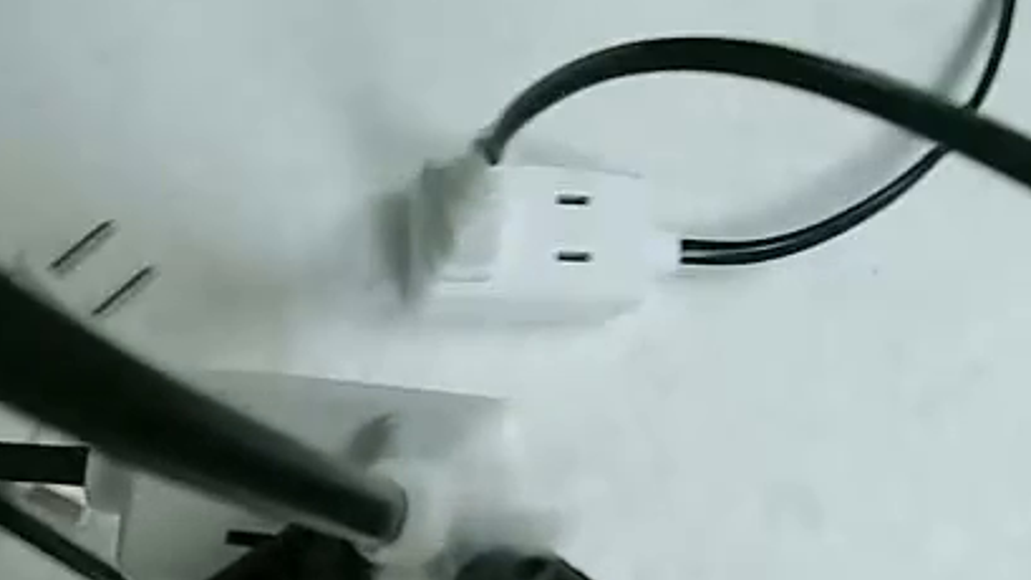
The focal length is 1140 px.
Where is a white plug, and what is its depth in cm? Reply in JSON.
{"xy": [507, 243], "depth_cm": 22.8}
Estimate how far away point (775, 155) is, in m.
0.264
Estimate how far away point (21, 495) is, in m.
0.229
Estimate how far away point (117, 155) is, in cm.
24.7
